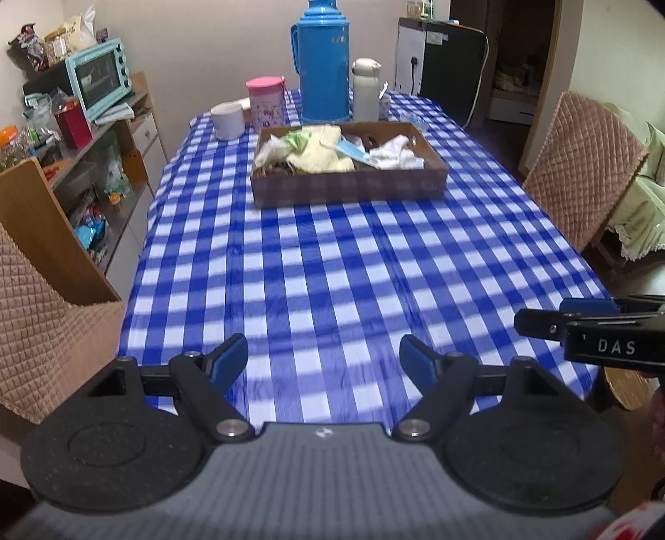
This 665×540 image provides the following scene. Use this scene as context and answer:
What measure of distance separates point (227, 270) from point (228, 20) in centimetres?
125.5

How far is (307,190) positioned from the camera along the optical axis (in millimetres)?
499

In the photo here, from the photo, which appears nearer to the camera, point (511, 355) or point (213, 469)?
point (213, 469)

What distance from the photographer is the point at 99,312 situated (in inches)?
29.32

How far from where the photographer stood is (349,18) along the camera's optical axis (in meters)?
1.075

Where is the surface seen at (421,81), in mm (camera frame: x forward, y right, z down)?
(1048, 394, -734)

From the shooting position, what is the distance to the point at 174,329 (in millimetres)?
359

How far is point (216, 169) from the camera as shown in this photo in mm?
624

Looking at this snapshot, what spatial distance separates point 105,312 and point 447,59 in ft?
4.975

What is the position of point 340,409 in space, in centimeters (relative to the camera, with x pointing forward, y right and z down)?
(29.5, 1.7, 15.1)

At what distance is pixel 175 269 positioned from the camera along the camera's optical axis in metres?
0.430

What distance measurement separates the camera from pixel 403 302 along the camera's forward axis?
1.262 ft

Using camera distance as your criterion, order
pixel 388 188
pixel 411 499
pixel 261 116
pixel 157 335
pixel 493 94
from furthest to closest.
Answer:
pixel 493 94 > pixel 261 116 > pixel 388 188 > pixel 157 335 > pixel 411 499

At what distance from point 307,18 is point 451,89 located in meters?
0.798

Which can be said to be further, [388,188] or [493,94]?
[493,94]

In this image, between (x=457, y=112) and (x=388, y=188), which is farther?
(x=457, y=112)

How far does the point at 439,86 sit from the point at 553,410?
1.332 meters

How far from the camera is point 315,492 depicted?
0.042 m

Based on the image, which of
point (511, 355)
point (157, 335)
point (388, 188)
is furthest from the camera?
point (388, 188)

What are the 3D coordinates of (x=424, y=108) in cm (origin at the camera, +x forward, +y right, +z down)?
(88.6, 32.8, -50.8)

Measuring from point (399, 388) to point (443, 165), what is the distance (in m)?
0.384

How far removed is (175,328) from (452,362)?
35.9 centimetres

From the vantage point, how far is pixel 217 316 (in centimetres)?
37.4
